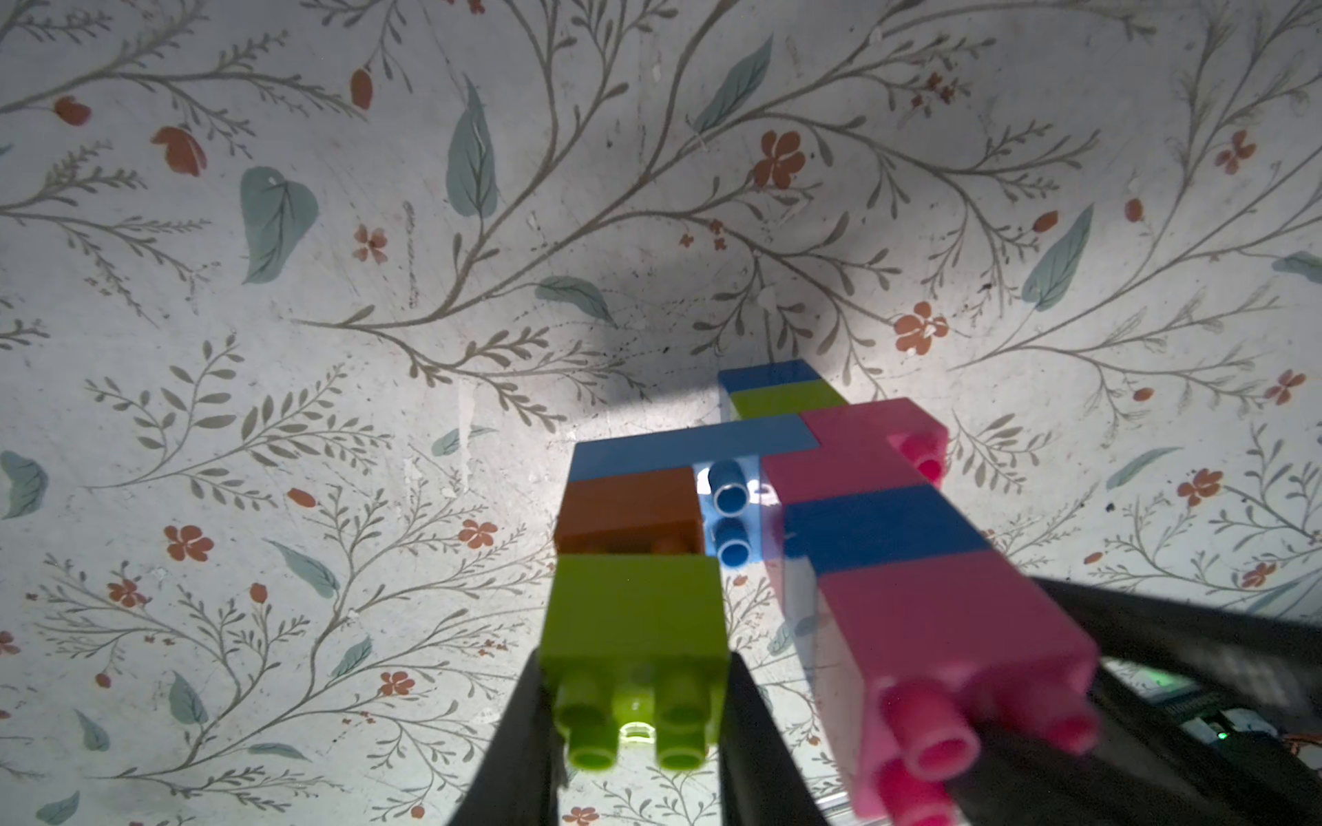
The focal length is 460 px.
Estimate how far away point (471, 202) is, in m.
0.14
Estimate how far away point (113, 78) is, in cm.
11.9
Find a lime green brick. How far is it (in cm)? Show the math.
Position in the image: (796, 397)
Edge pixels: (731, 406), (837, 392)
Size in pixels = √((837 − 731)² + (406 − 392)²) = 107 px
Real size ≈ 3.2 cm
Distance from the camera = focal length × real size ÷ size in pixels = 460 × 3.2 ÷ 107 = 13.8 cm
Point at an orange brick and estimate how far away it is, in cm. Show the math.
Position in the image: (622, 514)
Edge pixels: (561, 509), (700, 511)
Size in pixels = √((700 − 561)² + (511 − 509)²) = 139 px
Real size ≈ 3.1 cm
Distance from the camera = focal length × real size ÷ size in pixels = 460 × 3.1 ÷ 139 = 10.3 cm
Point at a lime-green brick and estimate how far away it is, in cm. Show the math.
Position in the image: (635, 652)
Edge pixels: (540, 661), (728, 663)
Size in pixels = √((728 − 540)² + (663 − 661)²) = 188 px
Real size ≈ 3.0 cm
Distance from the camera = focal length × real size ÷ size in pixels = 460 × 3.0 ÷ 188 = 7.3 cm
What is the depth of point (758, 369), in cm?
16.3
